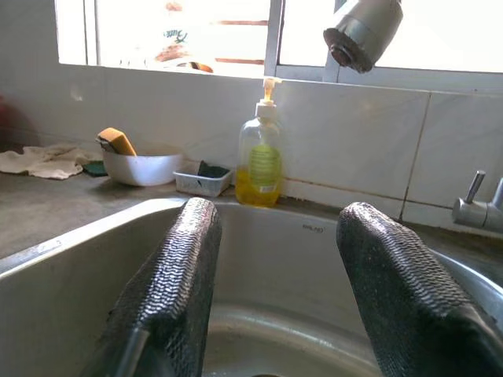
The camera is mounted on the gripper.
Q1. When the sponge is dragged toward the photo's centre, which side of it trails, left or right?
1. right 2. left
A1. 2.

Q2. If the sponge swapped spots with whatever lies at the centre of the frame, would the sponge head right or left?
1. right 2. left
A2. 1.

